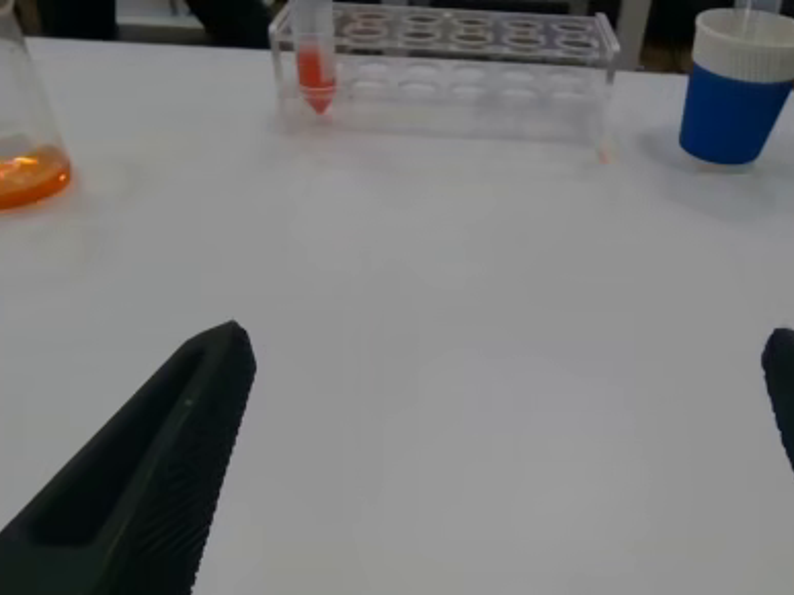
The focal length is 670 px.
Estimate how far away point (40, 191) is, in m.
0.412
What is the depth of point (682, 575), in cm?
25.2
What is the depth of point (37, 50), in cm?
59.7
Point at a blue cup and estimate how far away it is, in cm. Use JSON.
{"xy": [753, 44], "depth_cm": 41.2}
